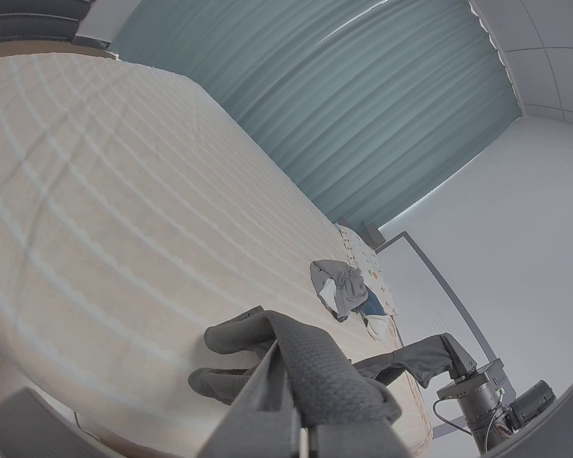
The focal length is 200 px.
From the lens, the point at column 393, row 136 is about 1.49 m away.
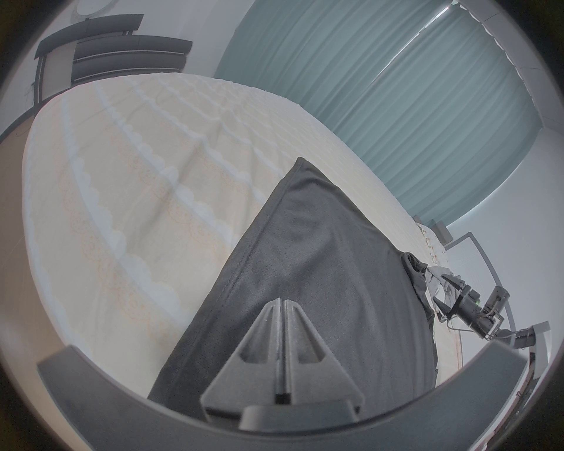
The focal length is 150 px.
From the lens, the point at column 408, row 135 is about 1.00 m away.
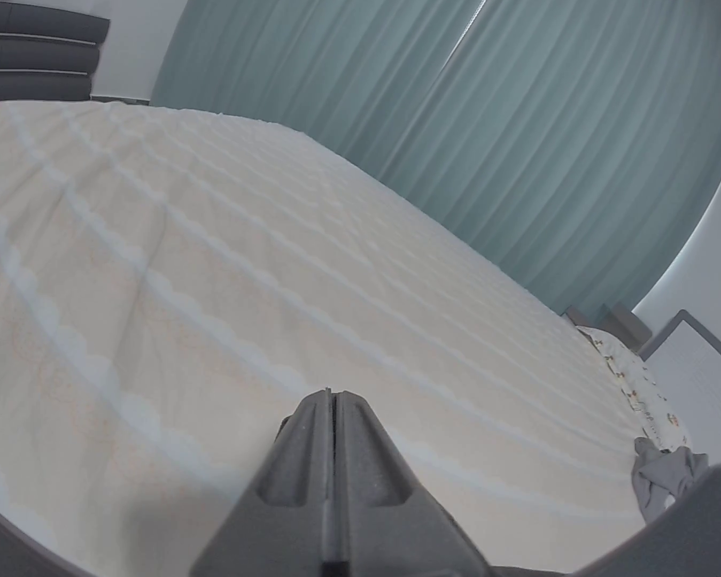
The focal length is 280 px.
From the lens, the point at column 172, row 474 is about 0.10 m away.
